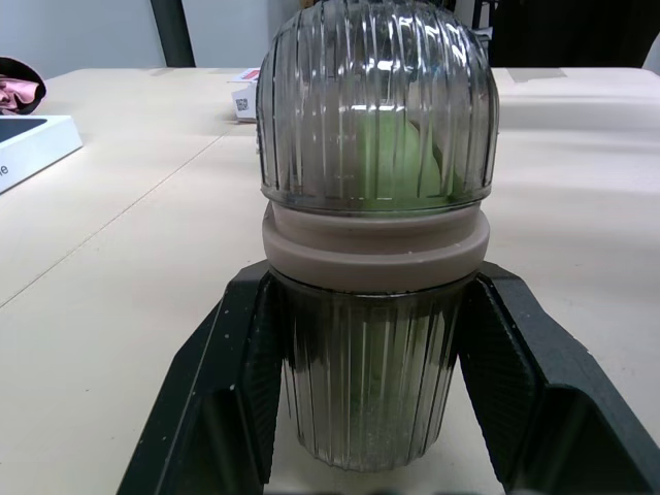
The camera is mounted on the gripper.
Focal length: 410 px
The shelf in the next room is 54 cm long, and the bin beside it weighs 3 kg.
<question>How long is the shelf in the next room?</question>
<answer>The shelf in the next room is 54 cm long.</answer>
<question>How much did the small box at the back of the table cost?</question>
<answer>The photo doesn't show what the box cost, so I can't tell.</answer>
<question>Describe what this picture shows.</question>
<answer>A black gripper holds a ribbed see-through container with a beige-grey band around its middle and something green inside, above a pale table with white boxes on it.</answer>
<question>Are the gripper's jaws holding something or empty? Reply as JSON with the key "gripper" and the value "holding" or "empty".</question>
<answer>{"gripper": "holding"}</answer>
<question>distance from the spot at pixel (x=452, y=371) to the point at (x=397, y=155) (inches)? Number only.</question>
<answer>2.0</answer>
